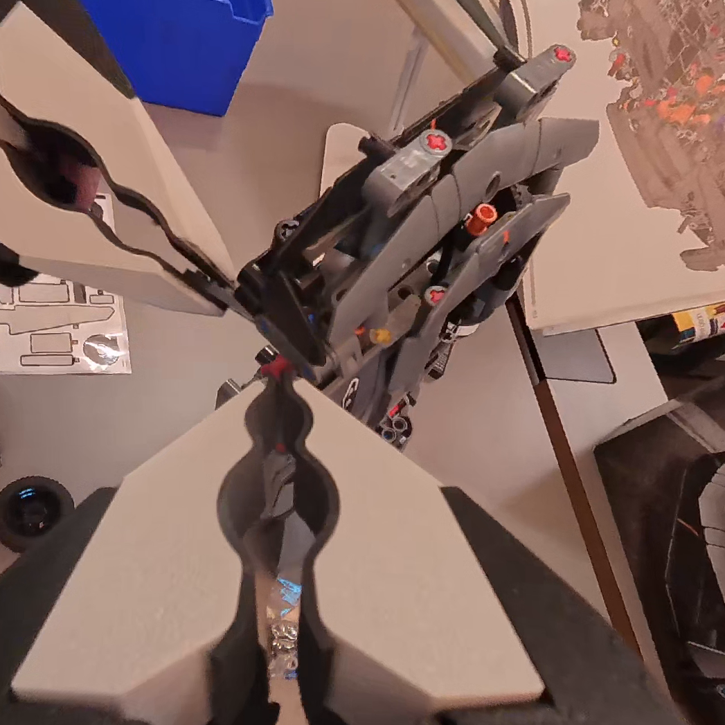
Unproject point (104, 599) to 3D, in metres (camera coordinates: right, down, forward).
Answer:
(-0.035, 0.032, 0.066)

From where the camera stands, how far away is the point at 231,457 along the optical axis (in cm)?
9.7

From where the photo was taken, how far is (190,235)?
0.575 ft

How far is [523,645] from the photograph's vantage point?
2.72 inches

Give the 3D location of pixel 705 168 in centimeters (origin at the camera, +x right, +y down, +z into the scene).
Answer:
(19.6, -11.0, 38.9)

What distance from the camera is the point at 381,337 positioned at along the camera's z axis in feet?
0.55

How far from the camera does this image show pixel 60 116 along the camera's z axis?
0.548 feet

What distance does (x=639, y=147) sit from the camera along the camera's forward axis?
0.38m

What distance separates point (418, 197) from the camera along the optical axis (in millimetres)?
152

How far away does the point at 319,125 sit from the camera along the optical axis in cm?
60.0

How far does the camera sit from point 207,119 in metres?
0.53
